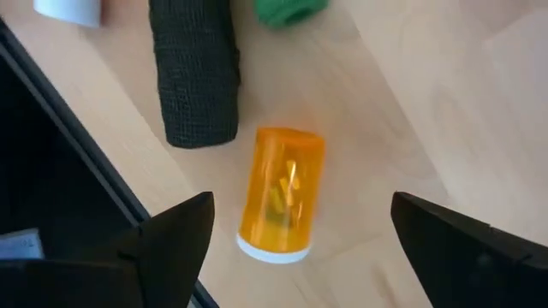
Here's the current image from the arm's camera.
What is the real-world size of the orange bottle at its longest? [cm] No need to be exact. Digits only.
8

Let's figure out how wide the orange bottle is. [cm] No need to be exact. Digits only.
4

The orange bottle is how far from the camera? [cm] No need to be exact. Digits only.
16

